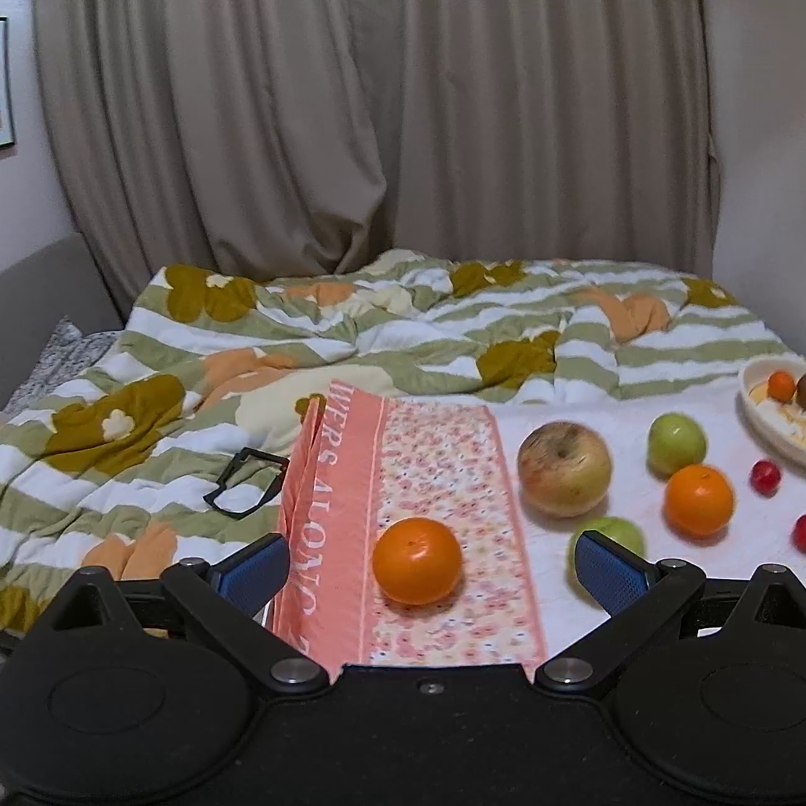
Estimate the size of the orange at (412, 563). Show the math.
True size ≈ 5.8 cm
Edges: (372, 573), (461, 553)
Size in the image = √((461 - 372)² + (573 - 553)²) = 91 px
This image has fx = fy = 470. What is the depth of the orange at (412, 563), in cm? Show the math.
Depth = focal length × true size / size in the image = 470 × 5.8 / 91 = 30.0 cm
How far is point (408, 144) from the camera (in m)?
1.175
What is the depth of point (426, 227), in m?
1.374
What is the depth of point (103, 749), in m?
0.036
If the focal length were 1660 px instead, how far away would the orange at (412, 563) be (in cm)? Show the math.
Depth = focal length × true size / size in the image = 1660 × 5.8 / 91 = 105.8 cm
